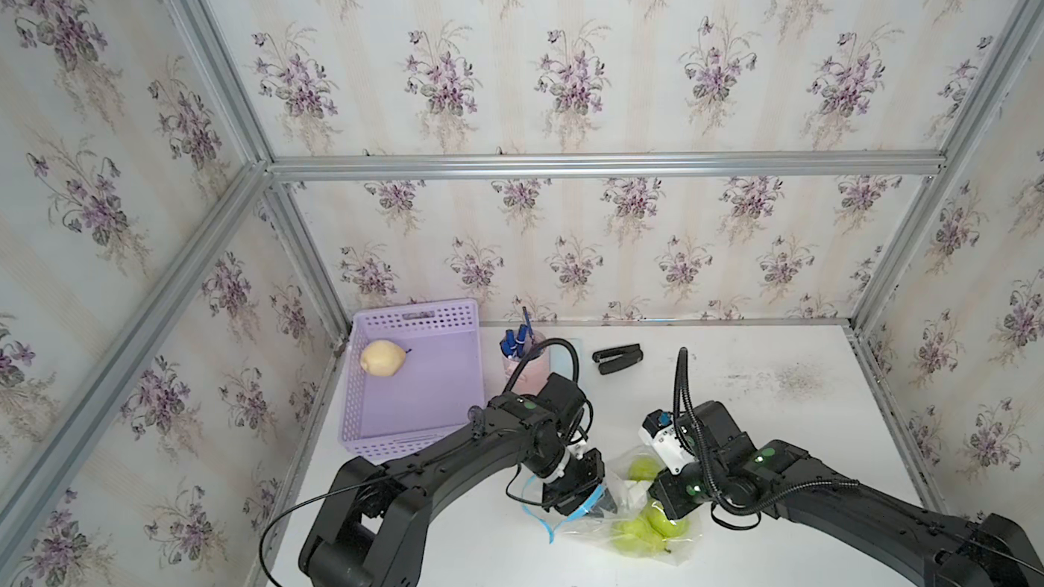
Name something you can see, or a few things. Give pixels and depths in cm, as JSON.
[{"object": "black stapler", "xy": [618, 357], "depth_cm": 113.7}]
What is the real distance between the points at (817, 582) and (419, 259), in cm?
95.4
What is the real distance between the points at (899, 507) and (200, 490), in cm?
93.3
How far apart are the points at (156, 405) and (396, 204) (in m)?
0.524
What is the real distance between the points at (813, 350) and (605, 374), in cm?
47.1
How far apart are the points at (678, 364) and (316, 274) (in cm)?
81.2
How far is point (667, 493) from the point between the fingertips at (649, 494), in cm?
10.9
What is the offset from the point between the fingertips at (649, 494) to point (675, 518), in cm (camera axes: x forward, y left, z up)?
-11.0, -2.3, -0.9
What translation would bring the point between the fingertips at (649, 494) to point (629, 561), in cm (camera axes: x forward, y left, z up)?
1.1, 3.2, -10.9
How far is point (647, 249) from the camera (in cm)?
113.1
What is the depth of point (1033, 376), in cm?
83.2
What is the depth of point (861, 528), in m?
0.519
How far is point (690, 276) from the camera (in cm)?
119.0
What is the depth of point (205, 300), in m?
0.836
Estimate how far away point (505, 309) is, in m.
1.243
